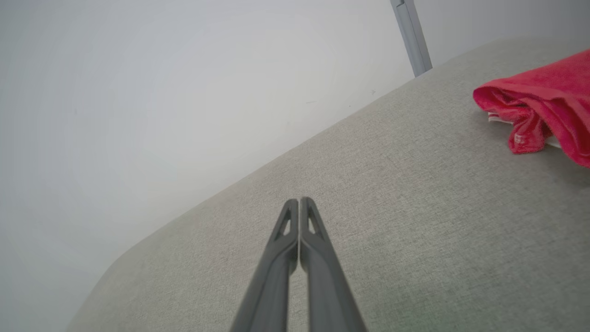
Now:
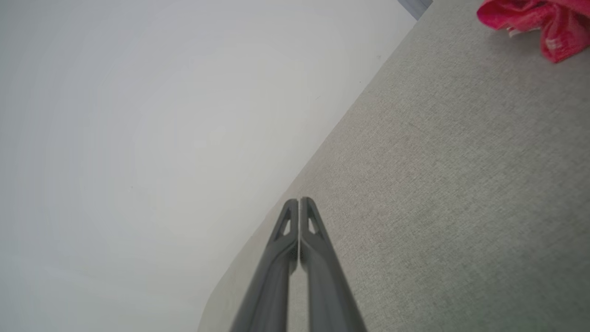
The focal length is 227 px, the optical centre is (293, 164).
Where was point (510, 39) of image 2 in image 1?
[487, 122]
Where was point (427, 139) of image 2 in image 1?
[398, 175]
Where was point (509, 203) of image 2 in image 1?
[449, 246]
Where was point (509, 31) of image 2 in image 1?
[489, 116]
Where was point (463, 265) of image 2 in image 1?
[399, 286]
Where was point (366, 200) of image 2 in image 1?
[329, 209]
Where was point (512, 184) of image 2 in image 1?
[456, 233]
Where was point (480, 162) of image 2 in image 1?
[436, 208]
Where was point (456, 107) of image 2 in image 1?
[430, 158]
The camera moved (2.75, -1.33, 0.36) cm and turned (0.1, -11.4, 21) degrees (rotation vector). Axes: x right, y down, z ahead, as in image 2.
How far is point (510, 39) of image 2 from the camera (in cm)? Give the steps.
Match in image 1: (487, 122)
Lens distortion: too large to triangulate
Estimated depth ~ 17.9 cm
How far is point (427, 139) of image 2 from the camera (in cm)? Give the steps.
Match in image 1: (398, 175)
Lens distortion: small
Without the rotation = (398, 175) rotated by (-0.1, 11.4, -21) degrees = (455, 125)
Disparity in x = 455 - 427 = 28 px
Pixels from centre = 455 - 293 = 162 px
Depth = (focal length * move right - pixels from centre * move ahead) / disparity = (227 * 2.75 - 162 * 0.36) / 28 = (624.25 - 58.32) / 28 = 565.93 / 28 = 20.2 cm
